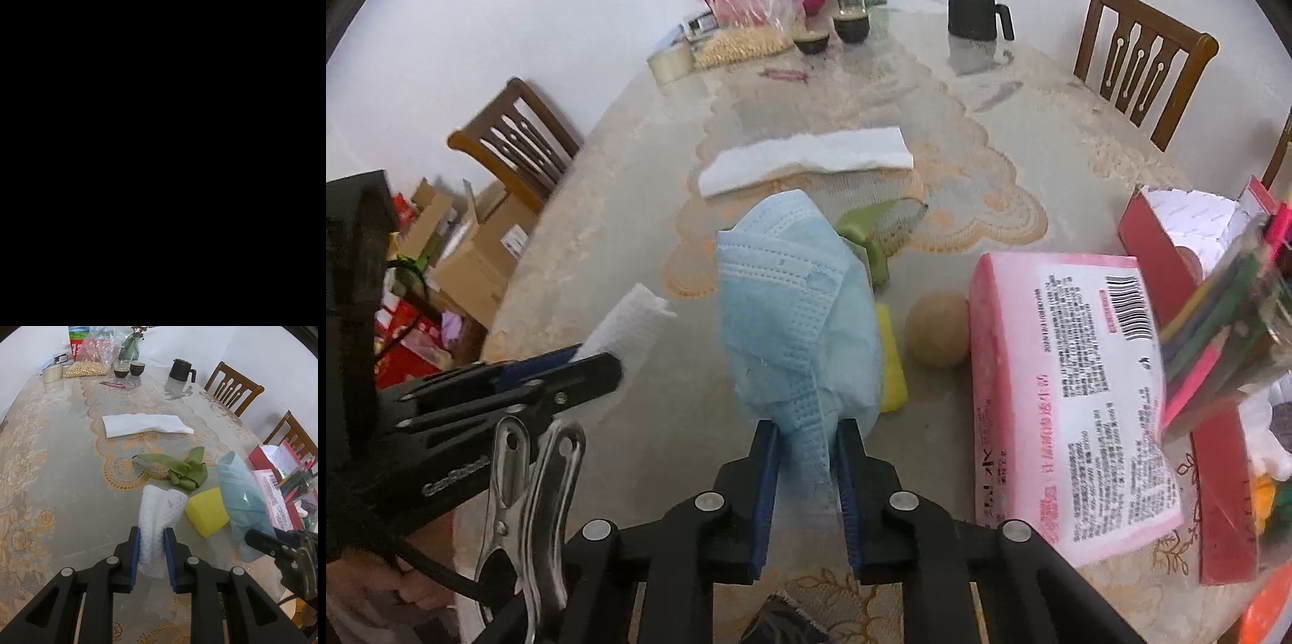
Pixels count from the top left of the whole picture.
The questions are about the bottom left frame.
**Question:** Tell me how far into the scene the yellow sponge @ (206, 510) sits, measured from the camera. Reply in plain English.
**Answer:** In this image, the depth of the yellow sponge @ (206, 510) is roughly 19.3 centimetres.

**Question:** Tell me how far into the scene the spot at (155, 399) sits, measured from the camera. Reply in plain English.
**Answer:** In this image, the depth of the spot at (155, 399) is roughly 39.0 centimetres.

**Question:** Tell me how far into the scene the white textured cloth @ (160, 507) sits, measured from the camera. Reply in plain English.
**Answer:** In this image, the depth of the white textured cloth @ (160, 507) is roughly 12.5 centimetres.

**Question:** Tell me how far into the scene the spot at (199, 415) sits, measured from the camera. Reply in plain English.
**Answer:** In this image, the depth of the spot at (199, 415) is roughly 40.3 centimetres.

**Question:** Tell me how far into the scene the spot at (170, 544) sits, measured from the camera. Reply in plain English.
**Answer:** In this image, the depth of the spot at (170, 544) is roughly 9.5 centimetres.

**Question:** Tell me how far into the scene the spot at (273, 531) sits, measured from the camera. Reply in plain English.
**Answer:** In this image, the depth of the spot at (273, 531) is roughly 12.5 centimetres.

